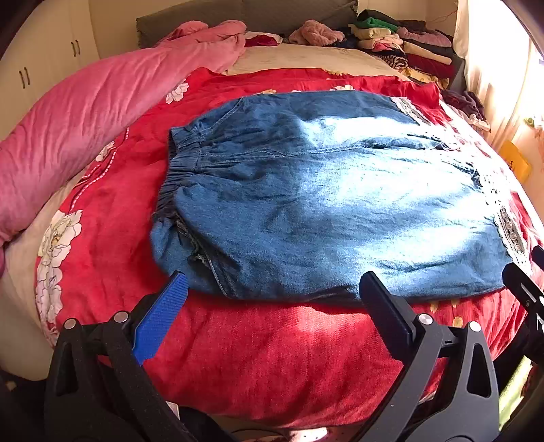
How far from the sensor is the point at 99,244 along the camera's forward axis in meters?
0.183

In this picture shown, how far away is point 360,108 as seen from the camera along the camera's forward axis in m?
0.331

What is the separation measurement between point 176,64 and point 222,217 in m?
0.582

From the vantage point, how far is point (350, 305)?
5.64 inches

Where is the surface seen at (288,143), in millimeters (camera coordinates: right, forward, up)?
(21, 248, 91)

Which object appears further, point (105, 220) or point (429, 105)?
point (429, 105)

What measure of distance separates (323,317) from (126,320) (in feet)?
0.437

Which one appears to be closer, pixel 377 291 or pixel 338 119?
pixel 377 291

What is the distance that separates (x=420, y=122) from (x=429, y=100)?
7.45 inches

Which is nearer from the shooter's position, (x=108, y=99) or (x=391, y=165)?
(x=391, y=165)

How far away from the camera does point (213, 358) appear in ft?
0.416

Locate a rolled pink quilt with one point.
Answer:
(85,112)

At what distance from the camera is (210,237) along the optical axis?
5.66 inches

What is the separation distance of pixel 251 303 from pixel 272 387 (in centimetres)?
7.1

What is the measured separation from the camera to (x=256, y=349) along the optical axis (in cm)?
13.2

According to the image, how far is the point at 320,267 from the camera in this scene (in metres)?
0.146

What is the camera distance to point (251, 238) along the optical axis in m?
0.156

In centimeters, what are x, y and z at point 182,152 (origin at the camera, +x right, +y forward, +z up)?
(-12.1, 25.9, 8.7)
